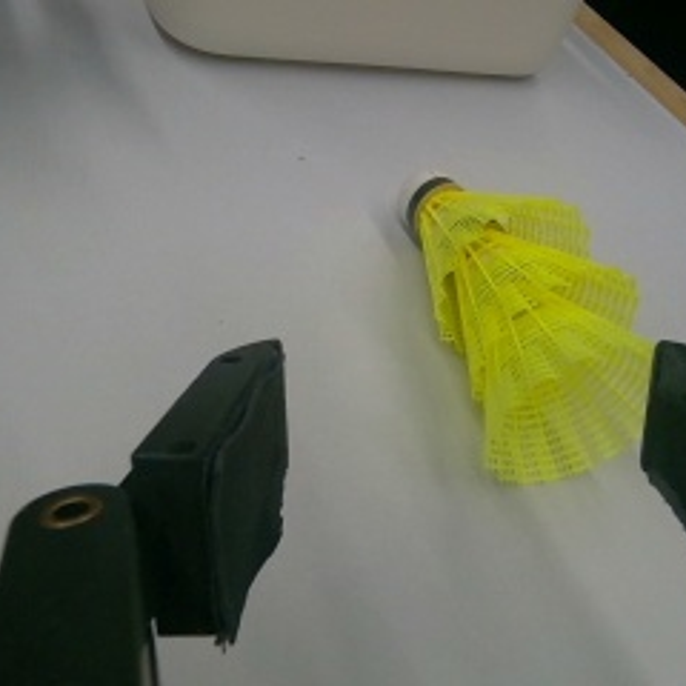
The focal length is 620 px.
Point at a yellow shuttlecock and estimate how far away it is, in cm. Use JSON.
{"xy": [533, 307], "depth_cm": 18.8}
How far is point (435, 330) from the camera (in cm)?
23.6
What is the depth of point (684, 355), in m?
0.093
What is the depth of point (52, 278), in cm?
19.9
